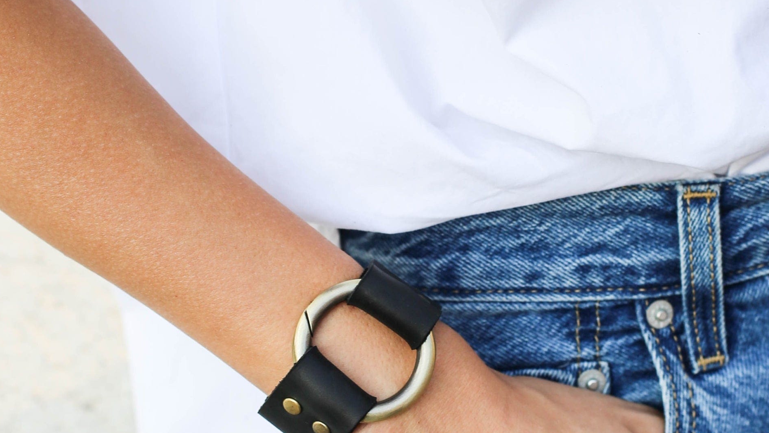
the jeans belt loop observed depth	18.1 inches
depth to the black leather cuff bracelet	16.3 inches
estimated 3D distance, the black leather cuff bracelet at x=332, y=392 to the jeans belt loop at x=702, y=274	5.2 inches
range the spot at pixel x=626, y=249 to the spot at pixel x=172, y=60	6.4 inches
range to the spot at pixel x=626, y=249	18.1 inches
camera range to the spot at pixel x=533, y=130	17.2 inches
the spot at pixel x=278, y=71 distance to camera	18.0 inches
